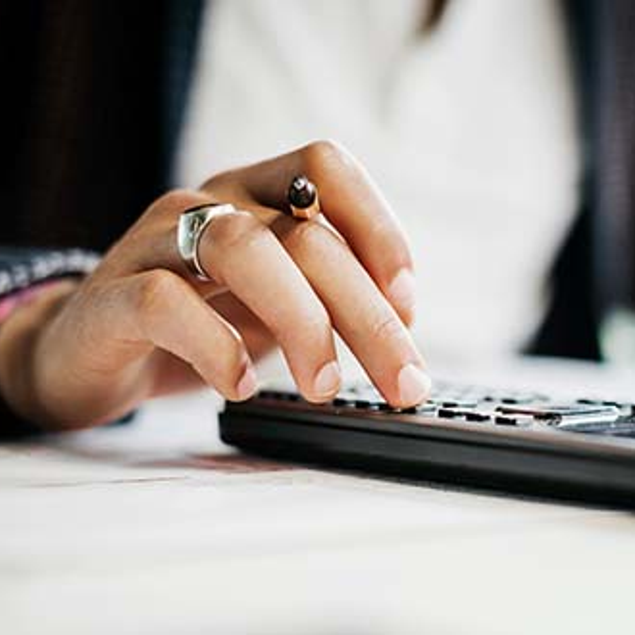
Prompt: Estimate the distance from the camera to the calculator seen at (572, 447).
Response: 18.0 inches

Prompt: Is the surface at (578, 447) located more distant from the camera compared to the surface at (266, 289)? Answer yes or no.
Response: no

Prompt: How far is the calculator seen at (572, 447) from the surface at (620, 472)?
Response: 0.6 inches

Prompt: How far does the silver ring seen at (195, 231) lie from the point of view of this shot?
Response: 21.5 inches

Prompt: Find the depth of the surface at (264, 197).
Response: 23.1 inches

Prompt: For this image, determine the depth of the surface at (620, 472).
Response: 17.6 inches

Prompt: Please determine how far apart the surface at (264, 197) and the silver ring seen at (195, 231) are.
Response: 1.8 inches

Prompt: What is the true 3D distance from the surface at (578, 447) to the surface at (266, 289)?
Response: 4.5 inches

